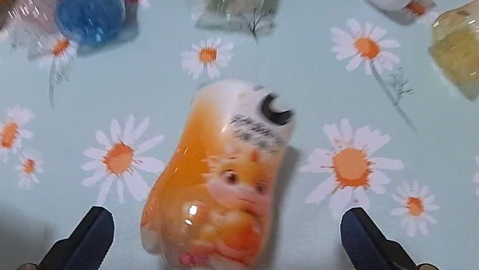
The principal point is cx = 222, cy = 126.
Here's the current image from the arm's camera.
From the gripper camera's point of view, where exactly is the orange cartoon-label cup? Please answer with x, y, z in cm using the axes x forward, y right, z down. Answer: (11.4, -0.7, 3.4)
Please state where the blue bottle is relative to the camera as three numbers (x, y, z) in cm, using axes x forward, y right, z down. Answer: (20.3, -11.1, -10.4)
